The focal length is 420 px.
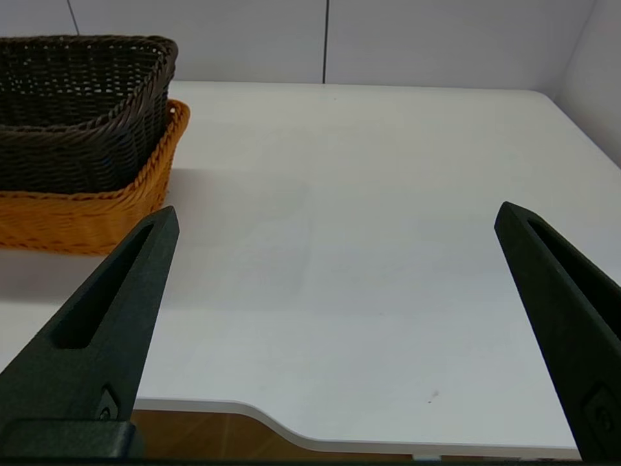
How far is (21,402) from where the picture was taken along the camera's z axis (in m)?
0.065

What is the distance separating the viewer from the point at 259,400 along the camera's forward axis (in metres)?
0.263

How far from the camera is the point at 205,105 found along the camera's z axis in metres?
0.638

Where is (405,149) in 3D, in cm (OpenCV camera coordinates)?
(12.0, -10.6, 53.5)

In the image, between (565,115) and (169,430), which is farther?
(565,115)

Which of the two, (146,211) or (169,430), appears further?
(146,211)

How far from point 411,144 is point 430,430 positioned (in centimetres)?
38.3

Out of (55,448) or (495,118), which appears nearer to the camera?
(55,448)

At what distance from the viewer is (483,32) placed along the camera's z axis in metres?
0.638

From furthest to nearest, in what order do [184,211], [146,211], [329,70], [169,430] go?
[329,70], [184,211], [146,211], [169,430]

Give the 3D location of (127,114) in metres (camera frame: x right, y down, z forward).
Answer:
(-0.138, -0.089, 0.309)

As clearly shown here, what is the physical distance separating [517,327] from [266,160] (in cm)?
32.5

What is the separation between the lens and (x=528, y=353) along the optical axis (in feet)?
0.976

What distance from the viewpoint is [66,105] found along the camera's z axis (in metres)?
0.449

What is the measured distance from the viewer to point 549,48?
654 mm

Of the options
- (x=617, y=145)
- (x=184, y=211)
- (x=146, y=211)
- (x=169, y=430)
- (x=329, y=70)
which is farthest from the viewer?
(x=329, y=70)

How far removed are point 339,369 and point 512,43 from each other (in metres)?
0.603

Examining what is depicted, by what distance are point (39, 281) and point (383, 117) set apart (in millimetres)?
480

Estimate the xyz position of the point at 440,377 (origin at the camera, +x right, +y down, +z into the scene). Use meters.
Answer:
(0.086, 0.097, 0.280)

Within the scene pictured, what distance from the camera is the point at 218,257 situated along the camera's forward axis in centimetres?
36.9

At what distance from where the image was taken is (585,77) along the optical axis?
2.062 feet

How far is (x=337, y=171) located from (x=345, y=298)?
201 millimetres

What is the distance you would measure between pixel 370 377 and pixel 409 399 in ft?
0.090
